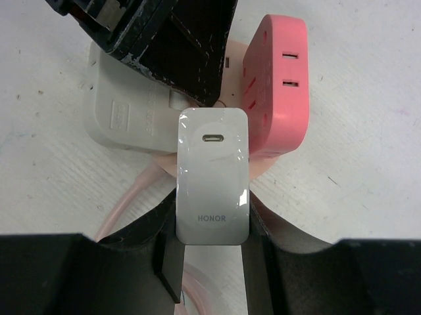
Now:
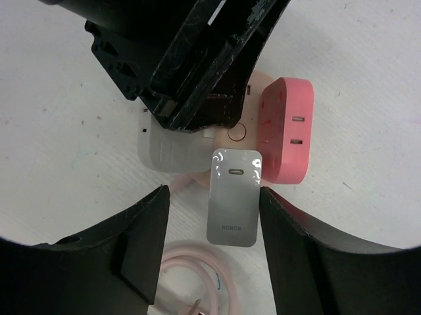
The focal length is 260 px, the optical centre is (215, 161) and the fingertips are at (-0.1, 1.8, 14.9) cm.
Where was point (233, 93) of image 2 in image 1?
[209, 50]
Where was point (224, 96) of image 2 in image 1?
[197, 44]
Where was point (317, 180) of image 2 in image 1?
[300, 173]
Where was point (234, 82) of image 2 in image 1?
[210, 31]
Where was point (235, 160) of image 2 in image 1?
[211, 122]
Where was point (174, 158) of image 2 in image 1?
[132, 125]
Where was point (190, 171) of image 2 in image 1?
[155, 149]
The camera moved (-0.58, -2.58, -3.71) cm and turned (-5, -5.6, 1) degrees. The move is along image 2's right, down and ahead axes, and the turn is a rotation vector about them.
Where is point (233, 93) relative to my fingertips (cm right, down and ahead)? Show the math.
In image 1: (209, 50)
Lens distortion: small
With the camera's turn undone = (209, 50) rotated by (5, 5.6, -1) degrees = (233, 22)
Parallax in y = 22 - 93 = -71 px
Pixels from centre = 22 - 161 = -139 px
Depth = (focal length × move down - pixels from centre × move ahead) / parallax = (260 × (-2.58) - (-139) × (-3.71)) / (-71) = (-670.8 - 515.69) / (-71) = -1186.49 / (-71) = 16.7 cm
Right of the camera = (x - centre x) × depth / focal length = (233 - 215) × 16.7 / 260 = 1.2 cm
Down from the camera = (y - centre y) × depth / focal length = (93 - 161) × 16.7 / 260 = -4.4 cm
Offset = (right, down, depth) - fingertips = (1.2, -4.4, 16.7) - (-0.1, 1.8, 14.9) = (1.3, -6.2, 1.8) cm
Between the fingers? no
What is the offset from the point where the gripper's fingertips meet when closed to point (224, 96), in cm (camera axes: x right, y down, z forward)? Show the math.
In image 1: (197, 44)
Lens distortion: small
With the camera's turn undone = (197, 44) rotated by (5, 5.6, -1) degrees = (220, 16)
Parallax in y = 16 - 96 = -80 px
Pixels from centre = 16 - 161 = -145 px
Depth = (focal length × move down - pixels from centre × move ahead) / parallax = (260 × (-2.58) - (-145) × (-3.71)) / (-80) = (-670.8 - 537.95) / (-80) = -1208.75 / (-80) = 15.1 cm
Right of the camera = (x - centre x) × depth / focal length = (224 - 215) × 15.1 / 260 = 0.5 cm
Down from the camera = (y - centre y) × depth / focal length = (96 - 161) × 15.1 / 260 = -3.8 cm
Offset = (right, down, depth) - fingertips = (0.5, -3.8, 15.1) - (-0.1, 1.8, 14.9) = (0.6, -5.6, 0.2) cm
Between the fingers? no
